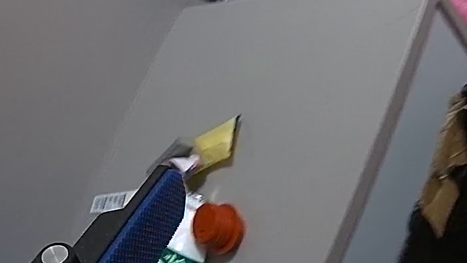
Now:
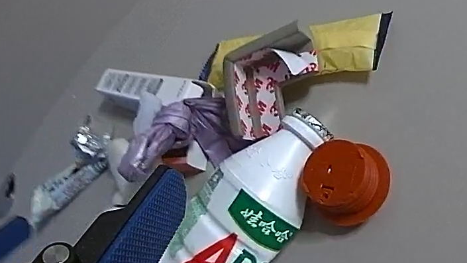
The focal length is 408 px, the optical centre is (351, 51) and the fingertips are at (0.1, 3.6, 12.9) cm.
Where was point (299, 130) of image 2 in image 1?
[188, 203]
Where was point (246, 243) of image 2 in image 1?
out of view
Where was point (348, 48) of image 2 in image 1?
[217, 146]
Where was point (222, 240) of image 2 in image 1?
out of view
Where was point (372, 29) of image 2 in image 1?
[229, 129]
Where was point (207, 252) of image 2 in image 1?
out of view
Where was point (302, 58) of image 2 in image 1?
[190, 159]
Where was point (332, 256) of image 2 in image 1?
out of view
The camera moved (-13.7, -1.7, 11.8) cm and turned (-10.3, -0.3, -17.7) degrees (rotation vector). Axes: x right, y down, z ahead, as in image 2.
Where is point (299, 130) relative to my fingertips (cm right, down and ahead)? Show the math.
In image 1: (188, 203)
Lens distortion: too large to triangulate
Estimated depth ≈ 21.5 cm
Right of the camera = (x − centre x) × depth / focal length = (299 − 351) × 21.5 / 408 = -2.7 cm
Down from the camera = (y − centre y) × depth / focal length = (130 − 51) × 21.5 / 408 = 4.2 cm
From the fingertips = (right, down, depth) − fingertips = (-2.7, 4.2, 21.5) − (0.1, 3.6, 12.9) = (-2.8, 0.6, 8.6) cm
Between the fingers? no
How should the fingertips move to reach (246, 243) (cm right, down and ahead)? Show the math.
In image 1: out of view, so can't triangulate
Estimated depth ≈ 18.7 cm
Right of the camera ≈ -5.3 cm
Down from the camera ≈ 9.8 cm
From the fingertips = (right, down, depth) − fingertips = (-5.3, 9.8, 18.7) − (0.1, 3.6, 12.9) = (-5.4, 6.2, 5.8) cm
Between the fingers? no
